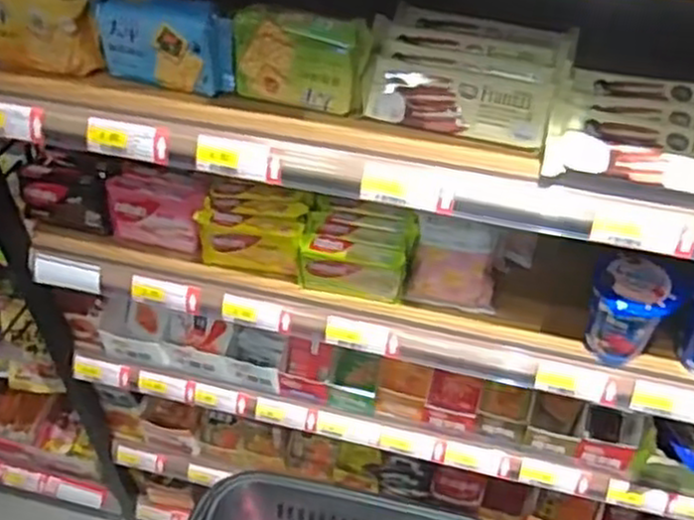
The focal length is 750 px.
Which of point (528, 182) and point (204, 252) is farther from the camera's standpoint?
point (204, 252)

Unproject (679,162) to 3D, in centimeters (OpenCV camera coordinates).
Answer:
(29.9, -8.8, 68.1)

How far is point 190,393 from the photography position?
113.9cm

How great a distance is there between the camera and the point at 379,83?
0.78m

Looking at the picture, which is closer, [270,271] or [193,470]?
[270,271]

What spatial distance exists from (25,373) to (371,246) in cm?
78.7

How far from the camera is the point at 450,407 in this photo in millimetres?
1071

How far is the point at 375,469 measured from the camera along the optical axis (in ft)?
3.97

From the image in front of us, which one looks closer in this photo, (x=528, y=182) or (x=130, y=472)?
(x=528, y=182)

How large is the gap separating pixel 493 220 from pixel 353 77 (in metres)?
0.20

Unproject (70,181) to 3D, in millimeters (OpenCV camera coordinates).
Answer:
(-357, -102, 980)

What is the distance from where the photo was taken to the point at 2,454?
152.2 centimetres

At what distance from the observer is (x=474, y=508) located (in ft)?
3.94

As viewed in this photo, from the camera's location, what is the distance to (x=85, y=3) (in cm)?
79.5

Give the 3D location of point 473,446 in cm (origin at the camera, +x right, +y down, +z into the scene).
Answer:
(17.6, 26.0, 104.7)

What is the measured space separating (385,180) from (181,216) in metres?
0.32

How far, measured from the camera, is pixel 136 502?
1.50 m

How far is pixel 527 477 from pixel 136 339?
60.3 cm

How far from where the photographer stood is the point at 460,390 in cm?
106.4

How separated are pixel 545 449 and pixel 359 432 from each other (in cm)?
26.1

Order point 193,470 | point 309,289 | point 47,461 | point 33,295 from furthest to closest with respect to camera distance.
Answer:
1. point 47,461
2. point 193,470
3. point 33,295
4. point 309,289

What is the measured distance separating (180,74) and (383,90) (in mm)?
219

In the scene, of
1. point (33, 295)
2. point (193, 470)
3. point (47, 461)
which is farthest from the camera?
point (47, 461)
